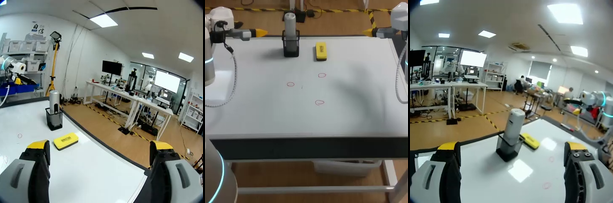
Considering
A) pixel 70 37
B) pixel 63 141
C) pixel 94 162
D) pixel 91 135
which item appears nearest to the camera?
pixel 94 162

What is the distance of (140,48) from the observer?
128.55 inches

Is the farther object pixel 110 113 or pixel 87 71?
pixel 87 71

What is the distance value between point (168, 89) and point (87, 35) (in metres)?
3.06

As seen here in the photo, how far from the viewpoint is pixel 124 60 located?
191.53 inches

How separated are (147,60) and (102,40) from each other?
3.14 m

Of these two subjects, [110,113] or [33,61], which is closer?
[33,61]

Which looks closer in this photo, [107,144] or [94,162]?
[94,162]

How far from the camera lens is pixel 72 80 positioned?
2770mm

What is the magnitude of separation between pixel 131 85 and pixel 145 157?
12.225 ft

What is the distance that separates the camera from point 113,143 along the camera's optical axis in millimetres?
1447

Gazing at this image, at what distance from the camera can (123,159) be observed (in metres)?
0.31

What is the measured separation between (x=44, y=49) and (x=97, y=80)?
101.34 inches

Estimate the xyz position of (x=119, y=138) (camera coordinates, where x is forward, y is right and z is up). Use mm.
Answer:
(1586, 356, -708)

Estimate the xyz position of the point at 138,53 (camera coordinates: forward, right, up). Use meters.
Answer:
(4.103, 2.011, 2.615)

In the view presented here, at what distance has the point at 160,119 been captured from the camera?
2261 millimetres

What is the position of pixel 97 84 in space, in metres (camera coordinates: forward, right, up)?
(2.380, -0.119, 0.451)

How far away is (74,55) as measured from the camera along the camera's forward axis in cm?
250.9

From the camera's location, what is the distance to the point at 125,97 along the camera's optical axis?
1801 mm

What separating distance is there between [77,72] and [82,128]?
271.0 centimetres

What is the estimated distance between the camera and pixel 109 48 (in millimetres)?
3604

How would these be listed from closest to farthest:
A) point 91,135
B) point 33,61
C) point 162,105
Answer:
point 91,135 → point 33,61 → point 162,105

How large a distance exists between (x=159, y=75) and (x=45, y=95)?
9.436 feet
